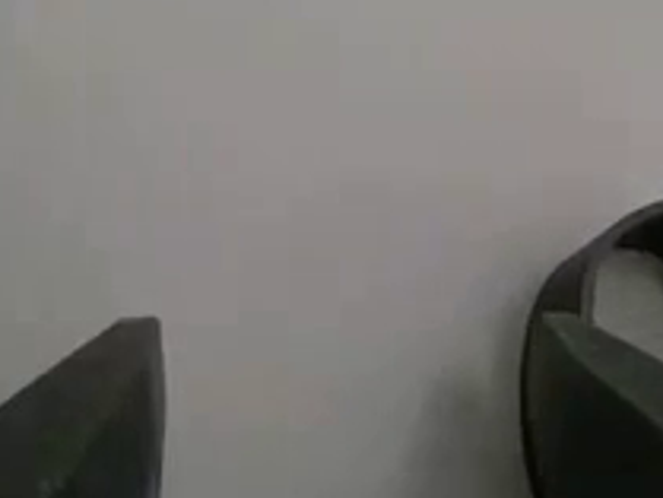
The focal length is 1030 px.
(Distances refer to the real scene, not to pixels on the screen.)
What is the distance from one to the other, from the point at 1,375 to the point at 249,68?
51 millimetres

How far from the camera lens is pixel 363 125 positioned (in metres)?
0.138

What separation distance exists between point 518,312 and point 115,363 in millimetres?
62

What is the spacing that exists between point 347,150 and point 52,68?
4.0 centimetres

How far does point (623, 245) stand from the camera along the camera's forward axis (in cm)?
13.5

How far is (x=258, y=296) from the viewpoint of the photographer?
129mm

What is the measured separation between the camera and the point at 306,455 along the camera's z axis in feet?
0.411

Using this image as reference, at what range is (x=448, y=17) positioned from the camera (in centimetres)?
14.5

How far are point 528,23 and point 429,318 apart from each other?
0.150 ft

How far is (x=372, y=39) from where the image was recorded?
0.142m

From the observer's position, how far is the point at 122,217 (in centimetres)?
12.8

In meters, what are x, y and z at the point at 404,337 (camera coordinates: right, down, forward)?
(0.009, 0.011, 0.132)

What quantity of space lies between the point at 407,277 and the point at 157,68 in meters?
0.043

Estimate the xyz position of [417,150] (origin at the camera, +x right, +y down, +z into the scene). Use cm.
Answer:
(1.1, -1.3, 13.9)

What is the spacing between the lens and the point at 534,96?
0.474 ft

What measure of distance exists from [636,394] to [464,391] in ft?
0.147

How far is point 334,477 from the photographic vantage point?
0.125 metres

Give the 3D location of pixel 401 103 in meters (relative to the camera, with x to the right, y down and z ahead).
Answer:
(0.009, -0.020, 0.140)
